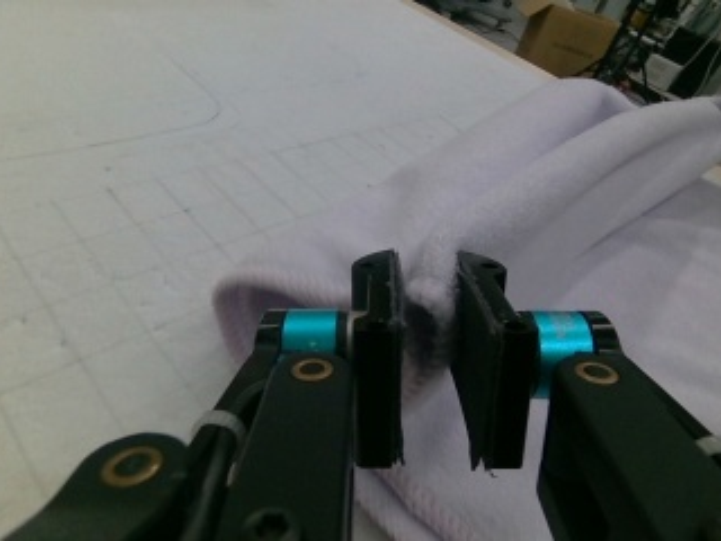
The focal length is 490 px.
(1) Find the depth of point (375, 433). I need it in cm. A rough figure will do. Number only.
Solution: 8
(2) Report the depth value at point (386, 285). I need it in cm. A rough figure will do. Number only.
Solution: 9
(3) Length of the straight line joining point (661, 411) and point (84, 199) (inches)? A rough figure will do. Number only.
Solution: 8
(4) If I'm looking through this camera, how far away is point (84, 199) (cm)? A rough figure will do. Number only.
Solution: 19
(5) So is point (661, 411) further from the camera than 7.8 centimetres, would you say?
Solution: Nope
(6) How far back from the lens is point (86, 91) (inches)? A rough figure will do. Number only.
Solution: 10
